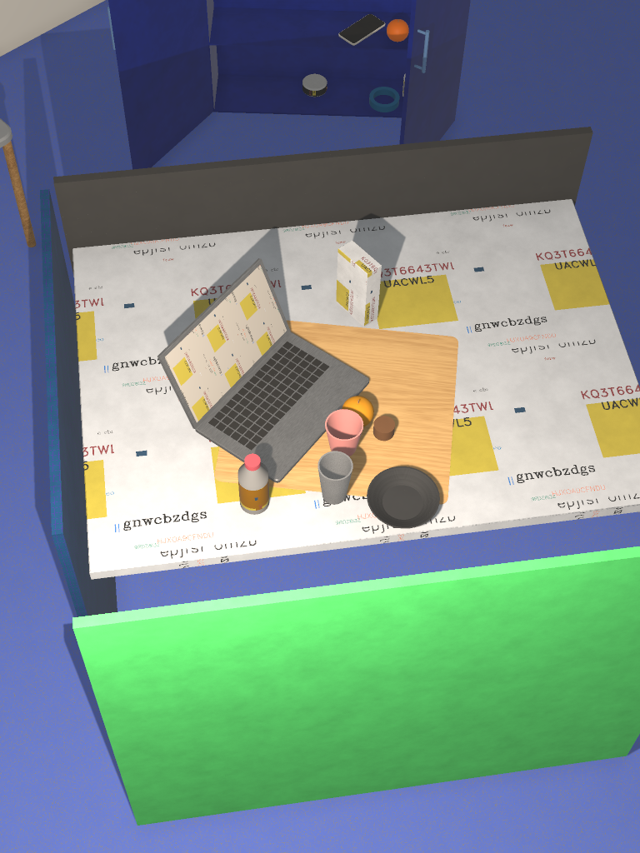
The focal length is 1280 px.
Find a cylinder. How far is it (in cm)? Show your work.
Position in the image: (383, 428)
Opposite edges: (384, 416), (384, 440)
Size in the image = 440 - 416 = 24 px
Physical size ~ 5.0 cm
Distance = focal length * physical size / size in the image = 1280 * 5.0 / 24 = 266.7 cm
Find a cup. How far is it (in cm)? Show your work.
Position in the image: (334, 476)
Opposite edges: (335, 451), (335, 504)
Size in the image = 504 - 451 = 53 px
Physical size ~ 10.6 cm
Distance = focal length * physical size / size in the image = 1280 * 10.6 / 53 = 256.0 cm
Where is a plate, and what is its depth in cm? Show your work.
Position in the image: (403, 497)
Opposite edges: (367, 497), (439, 497)
Size in the image = 439 - 367 = 72 px
Physical size ~ 14.1 cm
Distance = focal length * physical size / size in the image = 1280 * 14.1 / 72 = 250.7 cm
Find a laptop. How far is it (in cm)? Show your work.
Position in the image: (256, 377)
Opposite edges: (199, 315), (318, 438)
Size in the image = sqrt((318 - 199)**2 + (438 - 315)**2) = 171 px
Physical size ~ 34.2 cm
Distance = focal length * physical size / size in the image = 1280 * 34.2 / 171 = 256.0 cm
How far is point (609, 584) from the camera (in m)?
2.292
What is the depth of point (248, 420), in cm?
259.8
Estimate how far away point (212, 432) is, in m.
2.581
